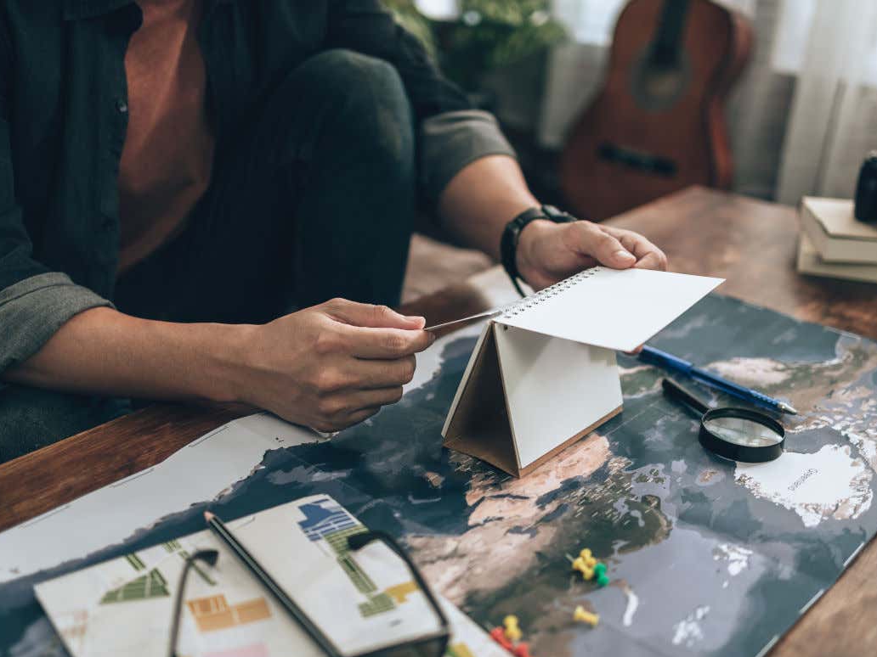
Measured in 3D, the distance from the black pencil at (273, 586) to the blue ballpoint pen at (711, 379) is 42 cm.
Measured from the camera, the blank white calendar page at (610, 306) is 84 cm away.
